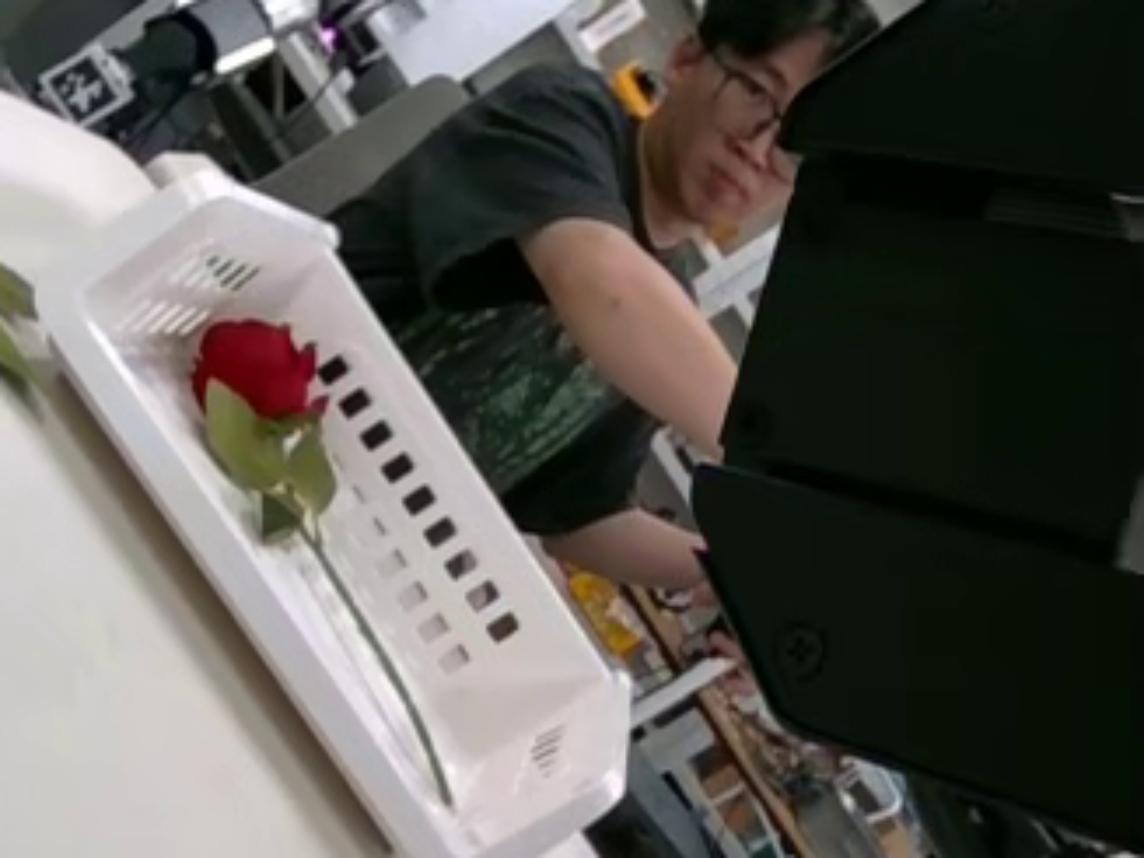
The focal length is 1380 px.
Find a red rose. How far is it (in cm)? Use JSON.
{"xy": [267, 369], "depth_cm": 78.5}
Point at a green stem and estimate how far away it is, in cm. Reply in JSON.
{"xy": [309, 530], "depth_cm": 81.0}
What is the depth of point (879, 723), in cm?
10.2
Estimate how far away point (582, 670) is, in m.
0.903
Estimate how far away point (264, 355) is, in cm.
78.5
